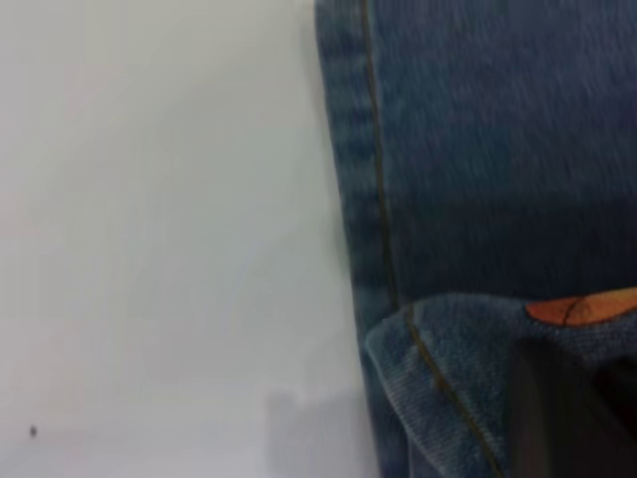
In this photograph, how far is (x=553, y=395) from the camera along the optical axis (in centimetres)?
10.2

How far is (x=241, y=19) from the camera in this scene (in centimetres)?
19.4

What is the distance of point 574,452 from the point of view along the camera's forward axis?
8.6 cm

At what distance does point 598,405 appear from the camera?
0.328ft

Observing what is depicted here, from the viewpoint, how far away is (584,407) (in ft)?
0.33

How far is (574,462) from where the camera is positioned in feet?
0.27

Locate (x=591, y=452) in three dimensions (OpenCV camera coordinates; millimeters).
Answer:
(37, 29, 86)

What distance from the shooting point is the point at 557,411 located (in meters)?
0.10

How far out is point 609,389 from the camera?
10.6 centimetres

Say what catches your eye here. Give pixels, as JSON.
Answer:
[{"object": "leg", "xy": [468, 368]}]
